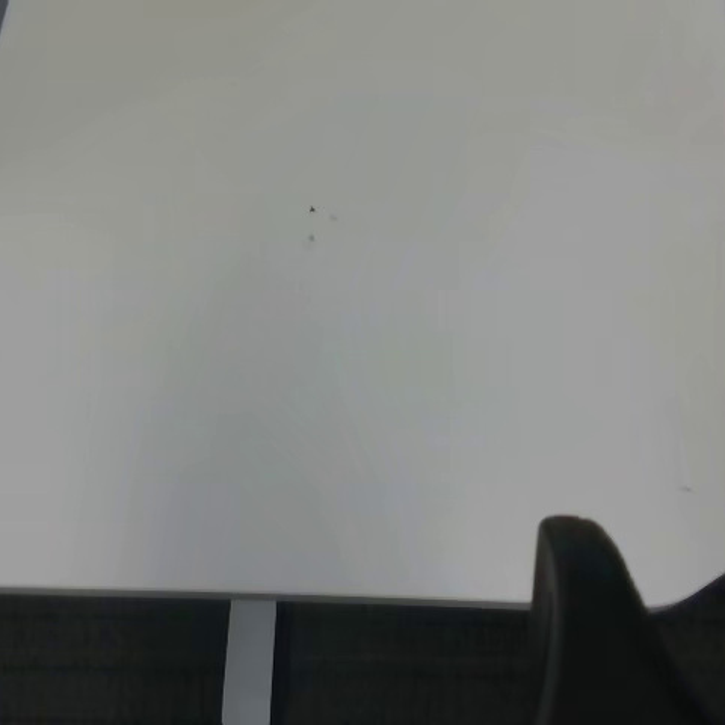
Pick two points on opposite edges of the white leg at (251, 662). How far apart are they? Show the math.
Actual size ≈ 6.1 cm
Endpoints: (226, 661), (273, 664)
Apparent size = √((273 - 226)² + (664 - 661)²) = 47 px
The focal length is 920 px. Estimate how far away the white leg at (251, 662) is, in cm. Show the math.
Depth = focal length × actual size / apparent size = 920 × 6.1 / 47 = 119.4 cm
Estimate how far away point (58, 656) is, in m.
1.23
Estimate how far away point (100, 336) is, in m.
0.54
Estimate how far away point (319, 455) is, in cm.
50.2
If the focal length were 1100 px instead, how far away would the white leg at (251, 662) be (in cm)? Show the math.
Depth = focal length × actual size / apparent size = 1100 × 6.1 / 47 = 142.8 cm
